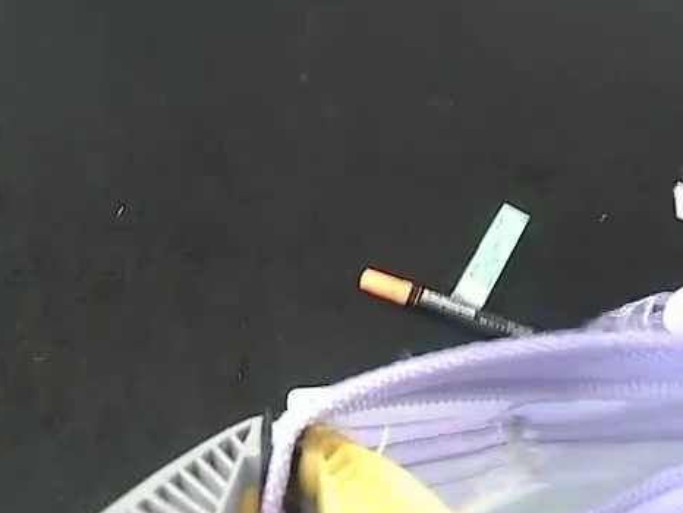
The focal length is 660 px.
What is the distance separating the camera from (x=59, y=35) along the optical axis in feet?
1.19

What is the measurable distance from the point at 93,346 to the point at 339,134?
0.17m

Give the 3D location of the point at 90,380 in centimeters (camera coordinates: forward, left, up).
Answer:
(30.1, 11.6, -5.7)

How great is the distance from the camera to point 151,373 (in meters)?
0.31

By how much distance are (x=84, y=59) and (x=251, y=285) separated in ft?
0.52

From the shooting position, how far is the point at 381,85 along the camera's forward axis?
38.4 cm

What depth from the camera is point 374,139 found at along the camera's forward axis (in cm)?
37.0

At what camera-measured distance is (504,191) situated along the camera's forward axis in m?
0.37

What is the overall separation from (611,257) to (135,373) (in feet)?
0.83

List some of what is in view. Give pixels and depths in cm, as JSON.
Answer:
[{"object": "pale green strip", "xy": [493, 254], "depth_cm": 35.4}, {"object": "orange-capped pen", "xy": [438, 301], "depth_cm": 34.0}]

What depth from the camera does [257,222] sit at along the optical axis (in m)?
0.34

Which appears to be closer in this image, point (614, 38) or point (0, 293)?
point (0, 293)

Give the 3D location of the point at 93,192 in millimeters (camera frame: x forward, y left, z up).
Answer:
(333, 126, 32)

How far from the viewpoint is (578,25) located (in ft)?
1.38

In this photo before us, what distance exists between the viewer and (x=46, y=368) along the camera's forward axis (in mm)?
300

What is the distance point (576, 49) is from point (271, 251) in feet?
0.75
